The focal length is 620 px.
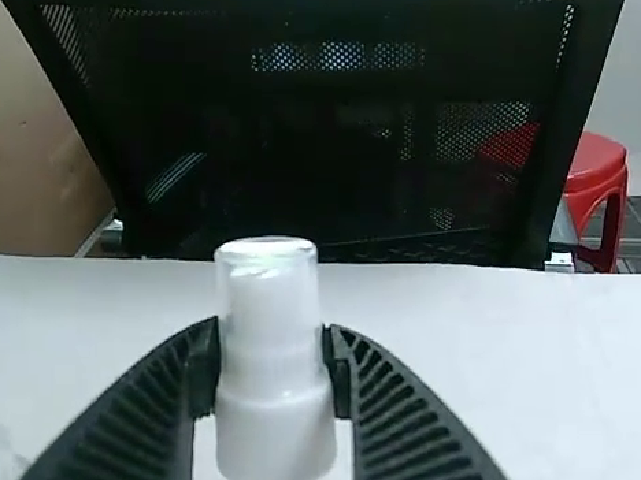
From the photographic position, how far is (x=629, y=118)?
1998 mm

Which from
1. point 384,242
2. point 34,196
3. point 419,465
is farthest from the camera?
point 34,196

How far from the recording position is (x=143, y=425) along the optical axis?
0.329ft

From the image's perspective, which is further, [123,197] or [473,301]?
[123,197]

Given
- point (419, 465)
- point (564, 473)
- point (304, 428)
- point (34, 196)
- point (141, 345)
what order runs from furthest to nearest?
point (34, 196), point (141, 345), point (564, 473), point (304, 428), point (419, 465)

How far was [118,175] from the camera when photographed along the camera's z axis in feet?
1.929

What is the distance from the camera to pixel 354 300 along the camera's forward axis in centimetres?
42.7

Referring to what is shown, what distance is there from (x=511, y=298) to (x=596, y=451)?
0.135m

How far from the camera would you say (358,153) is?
0.536 m

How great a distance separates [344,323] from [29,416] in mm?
194

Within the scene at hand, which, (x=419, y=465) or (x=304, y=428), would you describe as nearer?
(x=419, y=465)

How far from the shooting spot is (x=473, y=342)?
0.379 metres

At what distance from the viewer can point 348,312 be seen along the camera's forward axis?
414mm

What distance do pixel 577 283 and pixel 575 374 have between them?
99 mm

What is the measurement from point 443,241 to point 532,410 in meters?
0.270

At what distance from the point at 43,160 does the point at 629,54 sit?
1680mm

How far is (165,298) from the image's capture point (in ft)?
1.433

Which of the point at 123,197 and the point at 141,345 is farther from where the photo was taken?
the point at 123,197

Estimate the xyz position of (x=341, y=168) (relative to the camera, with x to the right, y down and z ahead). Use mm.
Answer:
(19, -63, 547)

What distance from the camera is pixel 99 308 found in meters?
0.429

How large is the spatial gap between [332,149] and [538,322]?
232 mm

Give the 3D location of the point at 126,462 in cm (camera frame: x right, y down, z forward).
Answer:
(-2.9, 3.4, 9.2)

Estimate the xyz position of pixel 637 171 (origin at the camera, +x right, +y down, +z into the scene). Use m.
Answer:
(1.040, -0.223, 2.073)
